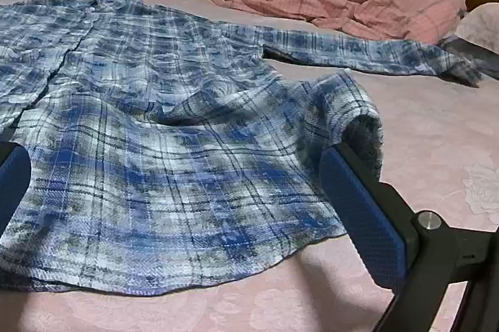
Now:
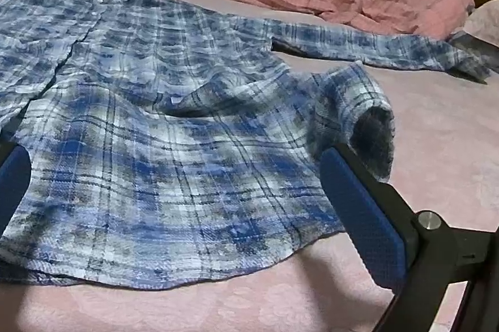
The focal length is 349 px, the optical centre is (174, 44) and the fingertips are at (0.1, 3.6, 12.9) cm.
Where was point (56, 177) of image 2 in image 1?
[50, 186]
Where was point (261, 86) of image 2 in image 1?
[252, 95]
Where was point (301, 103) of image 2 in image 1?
[290, 111]
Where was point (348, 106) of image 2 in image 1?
[335, 114]
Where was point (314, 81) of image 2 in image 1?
[303, 89]
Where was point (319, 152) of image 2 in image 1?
[313, 156]
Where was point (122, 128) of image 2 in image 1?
[113, 137]
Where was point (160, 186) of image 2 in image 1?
[151, 194]
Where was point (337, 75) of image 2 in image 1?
[325, 83]
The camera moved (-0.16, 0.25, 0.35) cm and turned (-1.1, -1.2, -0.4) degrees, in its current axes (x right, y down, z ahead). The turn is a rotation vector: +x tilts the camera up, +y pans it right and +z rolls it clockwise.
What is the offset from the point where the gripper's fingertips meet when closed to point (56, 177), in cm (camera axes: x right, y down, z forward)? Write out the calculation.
In image 1: (50, 186)
Lens distortion: too large to triangulate
Depth by eye ≈ 16.4 cm
Right of the camera ≈ -6.1 cm
Down from the camera ≈ 6.9 cm
From the fingertips = (right, down, depth) - fingertips = (-6.1, 6.9, 16.4) - (0.1, 3.6, 12.9) = (-6.2, 3.3, 3.5) cm
Between the fingers? no
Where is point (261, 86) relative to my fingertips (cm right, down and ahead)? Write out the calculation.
In image 1: (252, 95)
Lens distortion: small
Corrected for the turn = (252, 95) rotated by (1.1, 1.2, 0.4) degrees = (259, 89)
Parallax in y = 89 - 86 = 3 px, too small to triangulate
Depth by eye ≈ 26.4 cm
Right of the camera ≈ 6.8 cm
Down from the camera ≈ 3.3 cm
From the fingertips = (right, down, depth) - fingertips = (6.8, 3.3, 26.4) - (0.1, 3.6, 12.9) = (6.7, -0.3, 13.5) cm
Between the fingers? no
